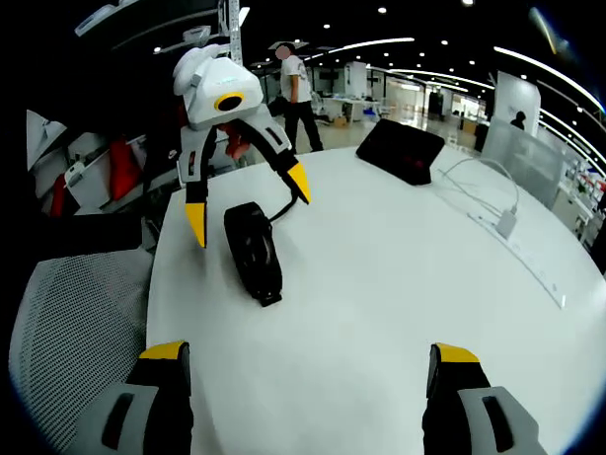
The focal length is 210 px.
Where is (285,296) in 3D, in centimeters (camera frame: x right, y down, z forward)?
(-2.0, 7.7, 22.4)

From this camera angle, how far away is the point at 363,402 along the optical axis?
12.5 cm

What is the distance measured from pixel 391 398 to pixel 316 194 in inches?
13.45

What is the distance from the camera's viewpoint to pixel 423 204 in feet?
1.107

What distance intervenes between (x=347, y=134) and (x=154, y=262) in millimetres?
3710

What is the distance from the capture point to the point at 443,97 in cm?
407.9

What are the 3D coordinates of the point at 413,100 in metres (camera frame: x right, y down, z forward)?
(3.009, -3.638, 4.474)

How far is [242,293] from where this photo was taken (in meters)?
0.230

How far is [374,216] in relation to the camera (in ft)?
1.044

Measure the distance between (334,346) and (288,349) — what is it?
0.141 ft

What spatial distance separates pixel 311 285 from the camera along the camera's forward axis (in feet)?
0.763

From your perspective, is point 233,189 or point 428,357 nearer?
point 428,357

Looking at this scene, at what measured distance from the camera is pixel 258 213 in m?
0.217

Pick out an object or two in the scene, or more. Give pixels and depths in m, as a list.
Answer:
- tape [255,250]: 0.201 m

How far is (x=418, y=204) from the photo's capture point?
1.112ft

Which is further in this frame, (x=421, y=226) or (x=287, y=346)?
(x=421, y=226)

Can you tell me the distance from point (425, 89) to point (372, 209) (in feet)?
21.560

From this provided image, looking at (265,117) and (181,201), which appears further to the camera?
(181,201)
